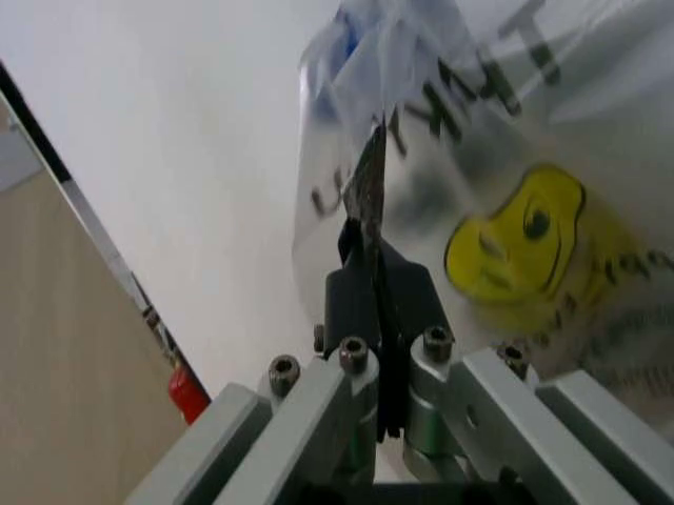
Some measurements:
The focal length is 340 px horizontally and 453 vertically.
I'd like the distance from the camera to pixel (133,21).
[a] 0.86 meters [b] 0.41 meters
[b] 0.41 meters
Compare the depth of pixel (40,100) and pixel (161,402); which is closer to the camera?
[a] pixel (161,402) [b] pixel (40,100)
[b] pixel (40,100)
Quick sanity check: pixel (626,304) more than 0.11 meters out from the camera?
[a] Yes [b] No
[a] Yes
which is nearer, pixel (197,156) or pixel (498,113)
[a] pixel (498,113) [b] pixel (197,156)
[a] pixel (498,113)
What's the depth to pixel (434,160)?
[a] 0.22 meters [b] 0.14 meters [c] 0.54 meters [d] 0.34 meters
[a] 0.22 meters
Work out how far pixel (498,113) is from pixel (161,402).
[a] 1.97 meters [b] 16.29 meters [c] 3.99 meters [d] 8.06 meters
[a] 1.97 meters
